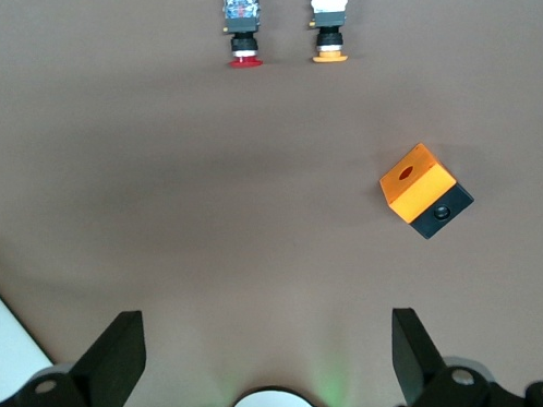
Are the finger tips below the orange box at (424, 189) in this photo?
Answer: Yes.
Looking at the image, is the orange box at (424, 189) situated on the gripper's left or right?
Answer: Right.
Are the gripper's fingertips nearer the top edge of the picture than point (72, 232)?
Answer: No.
